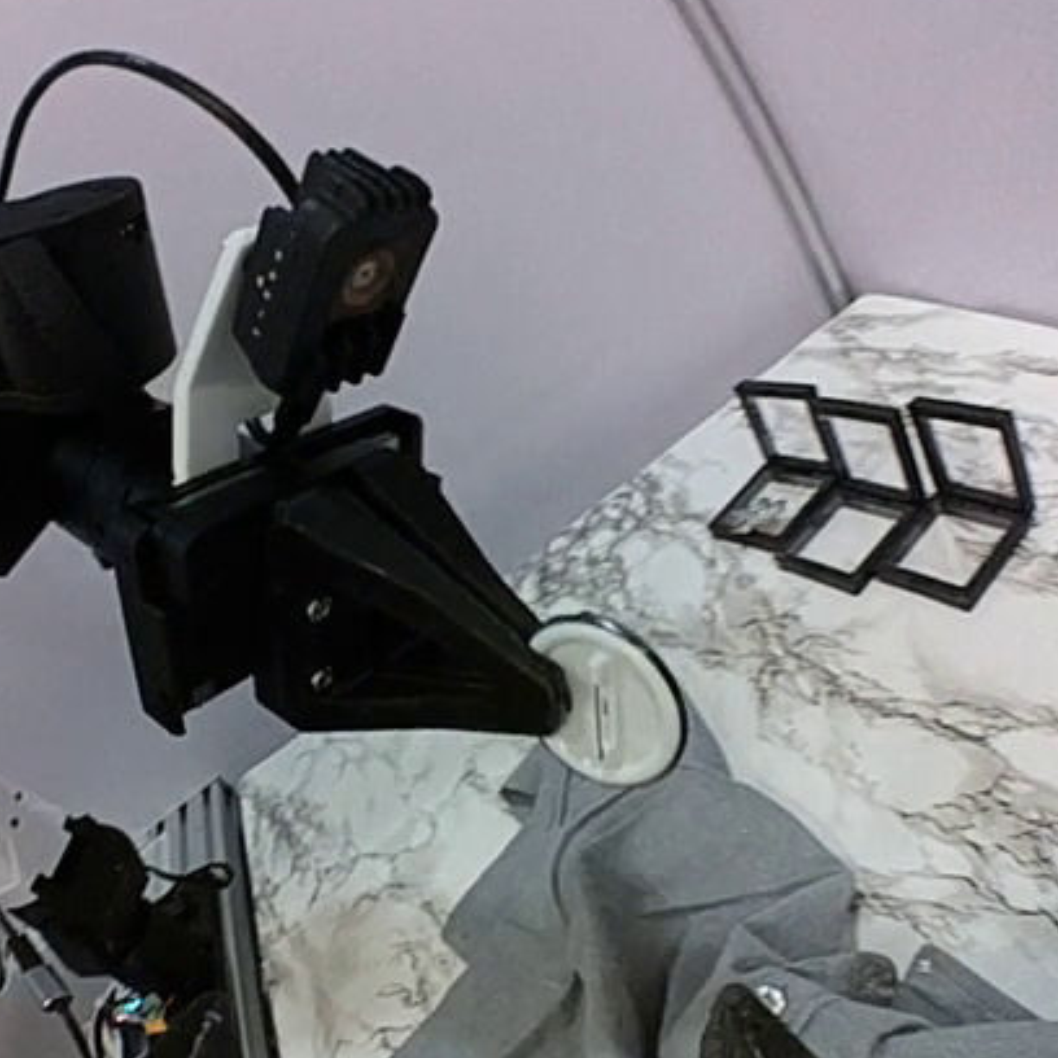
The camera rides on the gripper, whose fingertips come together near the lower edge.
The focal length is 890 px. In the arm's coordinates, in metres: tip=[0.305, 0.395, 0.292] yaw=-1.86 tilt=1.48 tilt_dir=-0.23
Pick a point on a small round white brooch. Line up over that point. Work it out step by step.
Small round white brooch: pixel (608, 704)
Going straight down, the gripper lands: below the picture
Error right in the picture ≈ 0.012 m
Error up in the picture ≈ 0.091 m
Picture right, in the arm's axes = (cos(yaw), sin(yaw)) = (cos(-1.86), sin(-1.86)) = (-0.285, -0.958)
Picture up, in the arm's axes = (-sin(yaw), cos(yaw)) = (0.958, -0.285)
Move = error right × picture right + error up × picture up = 0.012 × (-0.285, -0.958) + 0.091 × (0.958, -0.285) = (0.084, -0.037) m
Goal = tip + move = (0.305, 0.395) + (0.084, -0.037) = (0.389, 0.358) m
Length of the move = √(0.084² + (-0.037)²) = 0.092 m
Lined up already (within 0.02 m)? 0.092 ≥ 0.02, so no
